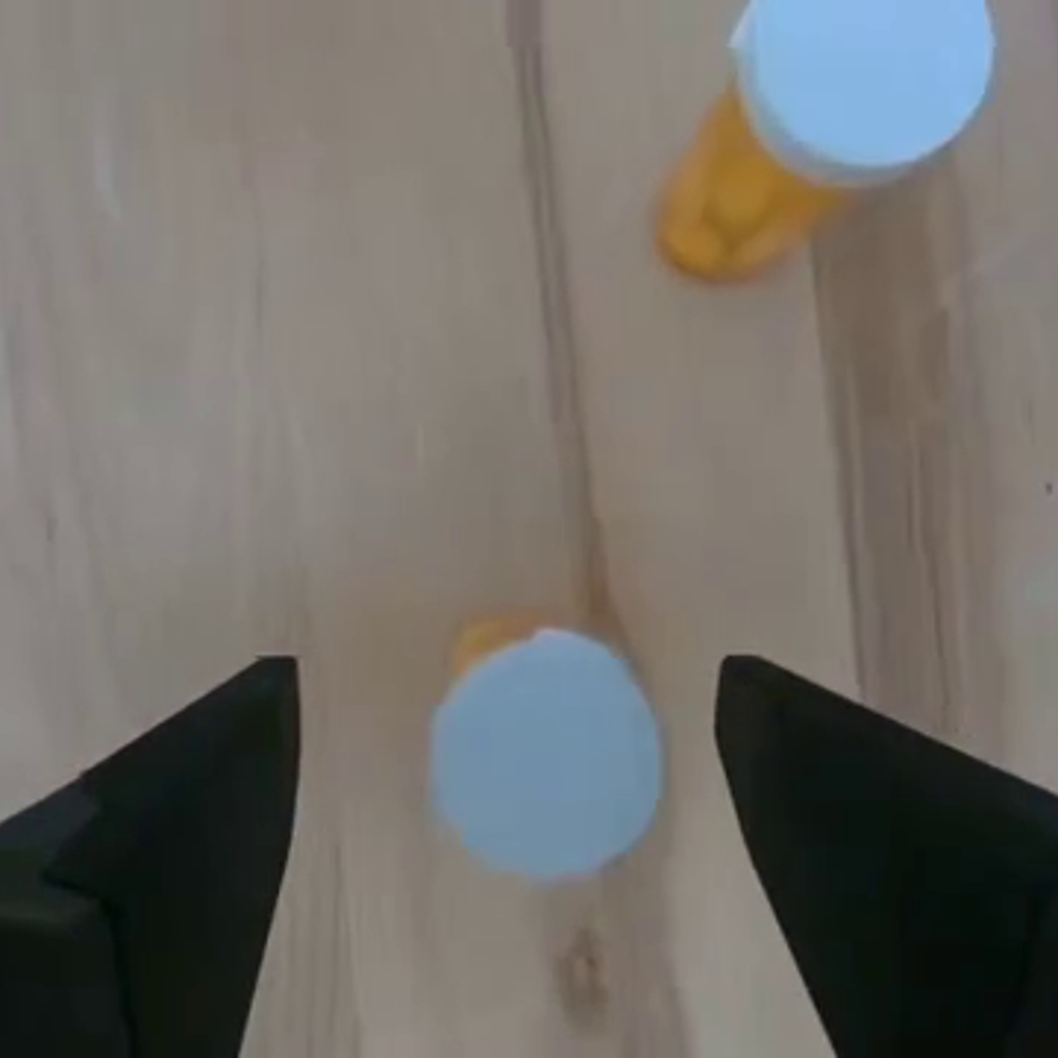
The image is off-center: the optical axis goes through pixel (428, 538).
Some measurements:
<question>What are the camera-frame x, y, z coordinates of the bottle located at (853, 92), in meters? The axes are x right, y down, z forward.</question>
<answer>(0.047, -0.049, 0.103)</answer>
